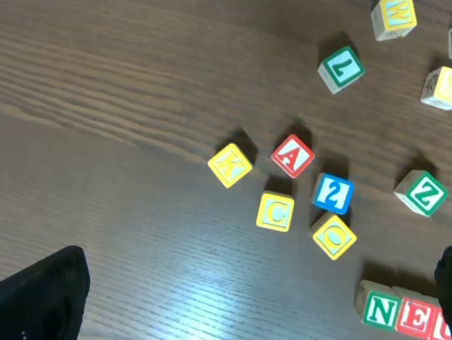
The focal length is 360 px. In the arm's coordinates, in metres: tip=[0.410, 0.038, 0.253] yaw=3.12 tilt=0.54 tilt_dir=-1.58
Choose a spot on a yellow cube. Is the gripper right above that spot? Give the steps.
Yellow cube: at (229, 165)
Spot straight below the gripper: (258, 197)
Gap right in the picture ≈ -0.026 m
Gap up in the picture ≈ 0.030 m
Picture right, in the arm's axes = (cos(yaw), sin(yaw)) = (cos(3.12), sin(3.12)) = (-1.000, 0.022)
Picture up, in the arm's axes = (-sin(yaw), cos(yaw)) = (-0.022, -1.000)
Move = gap right * picture right + gap up * picture up = -0.026 * (-1.000, 0.022) + 0.030 * (-0.022, -1.000) = (0.025, -0.031) m
New position = tip + move = (0.410, 0.038) + (0.025, -0.031) = (0.435, 0.007) m
Distance to move = sqrt(0.025^2 + (-0.031)^2) = 0.040 m
Lined up (within 0.02 m)? 0.040 >= 0.02, so no
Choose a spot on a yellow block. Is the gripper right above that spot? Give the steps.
Yellow block: at (274, 217)
Spot straight below the gripper: (258, 197)
Gap right in the picture ≈ 0.014 m
Gap up in the picture ≈ -0.016 m
Picture right, in the arm's axes = (cos(yaw), sin(yaw)) = (cos(3.12), sin(3.12)) = (-1.000, 0.022)
Picture up, in the arm's axes = (-sin(yaw), cos(yaw)) = (-0.022, -1.000)
Move = gap right * picture right + gap up * picture up = 0.014 * (-1.000, 0.022) + (-0.016) * (-0.022, -1.000) = (-0.014, 0.016) m
New position = tip + move = (0.410, 0.038) + (-0.014, 0.016) = (0.396, 0.054) m
Distance to move = sqrt((-0.014)^2 + 0.016^2) = 0.021 m
Lined up (within 0.02 m)? 0.021 >= 0.02, so no
